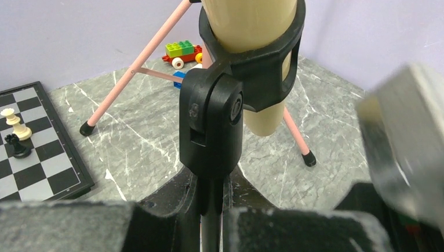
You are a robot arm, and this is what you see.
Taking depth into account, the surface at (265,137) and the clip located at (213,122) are 41.1 cm apart.
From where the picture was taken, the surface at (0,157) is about 38.6 cm away.
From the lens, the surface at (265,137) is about 48.4 cm away.
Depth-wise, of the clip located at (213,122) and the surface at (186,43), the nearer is the clip located at (213,122).
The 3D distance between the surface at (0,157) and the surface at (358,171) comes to 58.6 cm.
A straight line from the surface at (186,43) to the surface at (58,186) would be 42.8 cm long.
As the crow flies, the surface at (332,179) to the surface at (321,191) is 3.6 cm.
